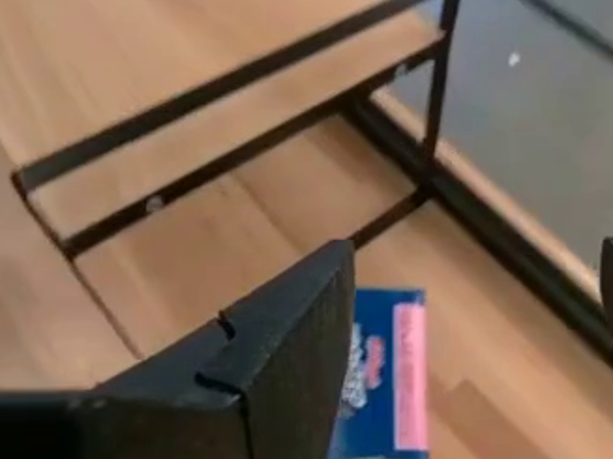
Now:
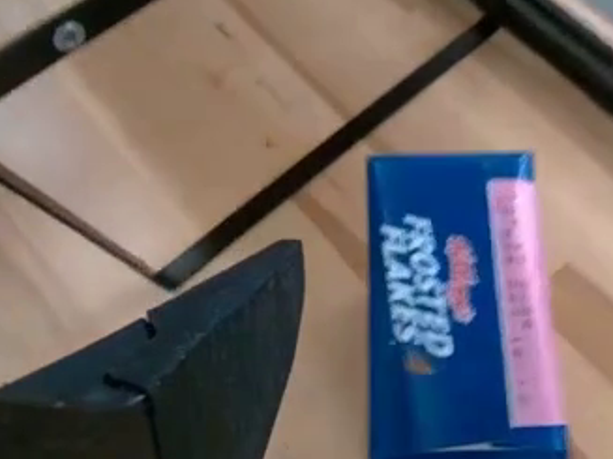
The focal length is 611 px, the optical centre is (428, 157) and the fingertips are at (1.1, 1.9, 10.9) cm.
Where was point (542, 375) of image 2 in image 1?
[416, 420]
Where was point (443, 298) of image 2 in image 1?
[362, 373]
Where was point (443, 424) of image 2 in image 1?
[355, 446]
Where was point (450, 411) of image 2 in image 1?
[360, 439]
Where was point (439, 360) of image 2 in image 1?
[355, 409]
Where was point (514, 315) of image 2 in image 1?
[404, 386]
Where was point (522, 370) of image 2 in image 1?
[404, 418]
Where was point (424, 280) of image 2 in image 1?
[353, 361]
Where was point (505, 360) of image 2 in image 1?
[394, 411]
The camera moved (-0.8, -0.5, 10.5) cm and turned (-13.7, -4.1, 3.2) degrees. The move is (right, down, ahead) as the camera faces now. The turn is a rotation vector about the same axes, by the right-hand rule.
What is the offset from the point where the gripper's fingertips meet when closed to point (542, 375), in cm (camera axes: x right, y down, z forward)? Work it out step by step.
Match in image 1: (416, 420)
Lens distortion: small
Without the rotation = (416, 420) rotated by (13.7, 4.1, -3.2) degrees = (469, 260)
Shift in y = 260 − 375 = -115 px
Pixels from centre = 260 − 157 = 103 px
Depth = (focal length × move down − pixels from centre × move ahead) ÷ shift = (611 × (-0.5) − 103 × 10.5) ÷ (-115) = (-305.5 − 1081.5) ÷ (-115) = -1387 ÷ (-115) = 12.1 cm
Right of the camera = (x − centre x) × depth ÷ focal length = (542 − 428) × 12.1 ÷ 611 = 2.3 cm
Down from the camera = (y − centre y) × depth ÷ focal length = (375 − 157) × 12.1 ÷ 611 = 4.3 cm
From the fingertips = (right, down, depth) − fingertips = (2.3, 4.3, 12.1) − (1.1, 1.9, 10.9) = (1.2, 2.4, 1.2) cm
Between the fingers? no
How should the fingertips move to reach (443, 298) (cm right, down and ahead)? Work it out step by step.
Match in image 1: (362, 373)
Lens distortion: small
Without the rotation = (362, 373) rotated by (13.7, 4.1, -3.2) degrees = (416, 220)
Shift in y = 220 − 298 = -78 px
Pixels from centre = 220 − 157 = 63 px
Depth = (focal length × move down − pixels from centre × move ahead) ÷ shift = (611 × (-0.5) − 63 × 10.5) ÷ (-78) = (-305.5 − 661.5) ÷ (-78) = -967 ÷ (-78) = 12.4 cm
Right of the camera = (x − centre x) × depth ÷ focal length = (443 − 428) × 12.4 ÷ 611 = 0.3 cm
Down from the camera = (y − centre y) × depth ÷ focal length = (298 − 157) × 12.4 ÷ 611 = 2.9 cm
From the fingertips = (right, down, depth) − fingertips = (0.3, 2.9, 12.4) − (1.1, 1.9, 10.9) = (-0.8, 1.0, 1.5) cm
Between the fingers? maybe
